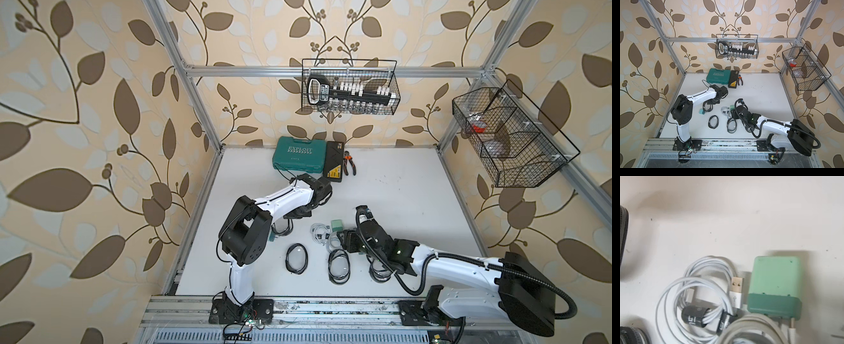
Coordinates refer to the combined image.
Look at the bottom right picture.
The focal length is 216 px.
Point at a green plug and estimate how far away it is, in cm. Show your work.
Position in the image: (776, 283)
Endpoints: (773, 318), (775, 256)
Apparent span = sqrt((775 - 773)**2 + (318 - 256)**2) = 62 px
Real span ~ 4.7 cm
Depth = focal length * real span / apparent span = 216 * 4.7 / 62 = 16.4 cm
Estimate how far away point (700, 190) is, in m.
0.278
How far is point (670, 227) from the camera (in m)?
0.281
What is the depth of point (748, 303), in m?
0.177
